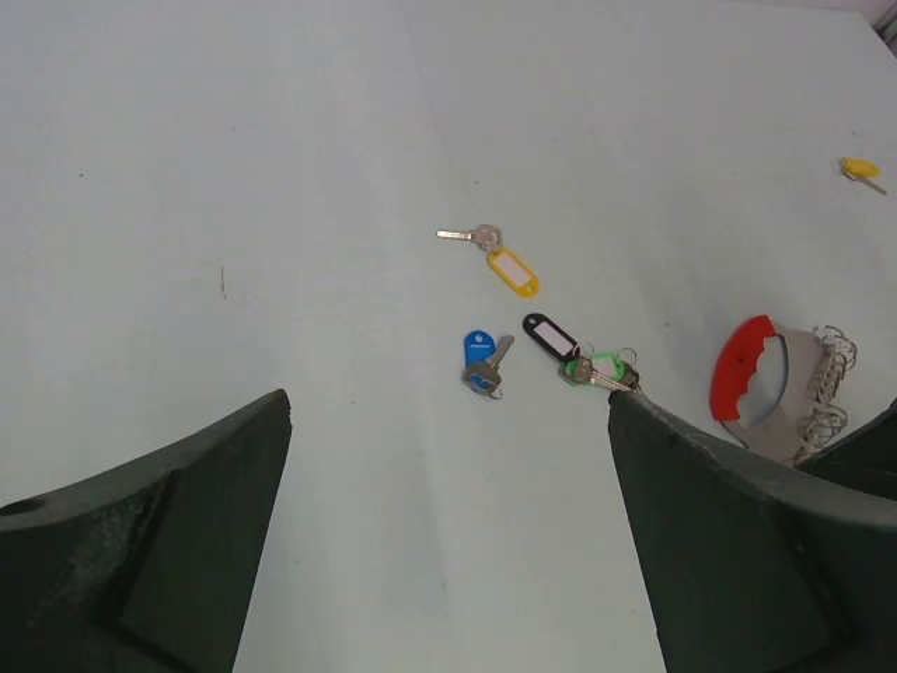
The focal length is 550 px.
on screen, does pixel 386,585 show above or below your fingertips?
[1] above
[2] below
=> [2]
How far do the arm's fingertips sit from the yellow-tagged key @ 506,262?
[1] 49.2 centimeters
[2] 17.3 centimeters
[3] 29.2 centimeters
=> [3]
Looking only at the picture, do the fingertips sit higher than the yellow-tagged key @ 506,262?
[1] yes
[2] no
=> [2]
